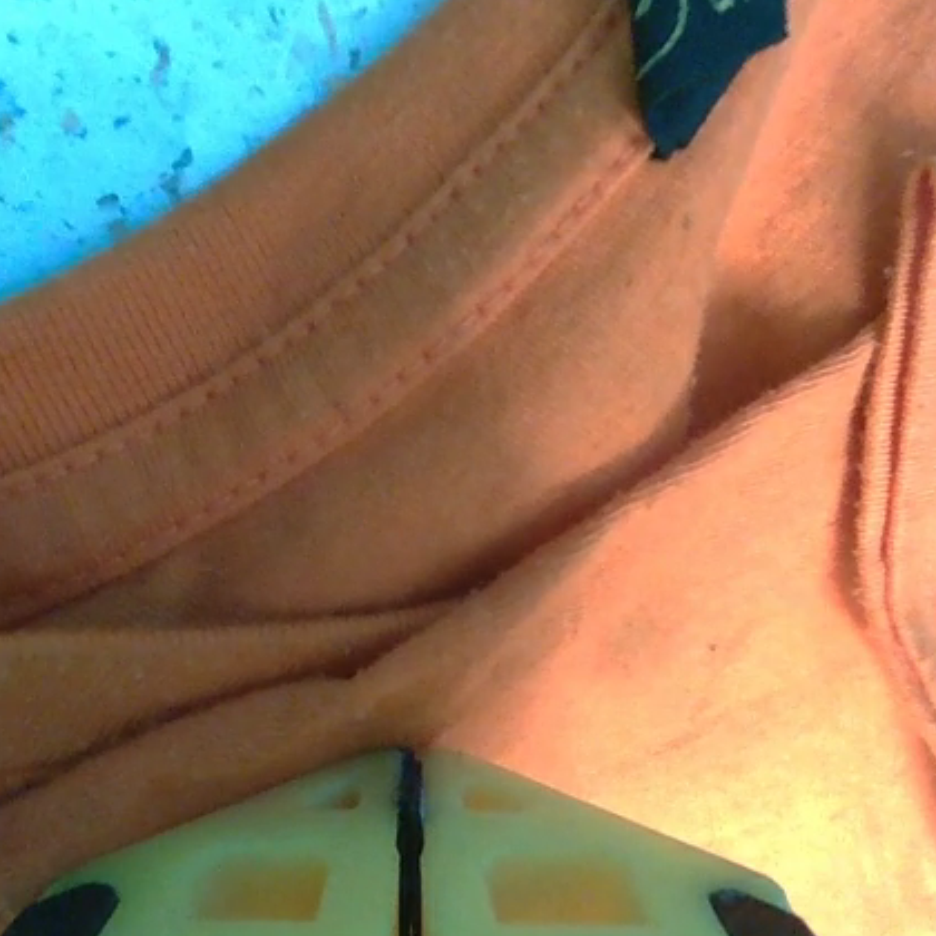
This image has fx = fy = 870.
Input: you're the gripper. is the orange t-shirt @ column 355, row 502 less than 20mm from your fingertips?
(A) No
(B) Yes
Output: A
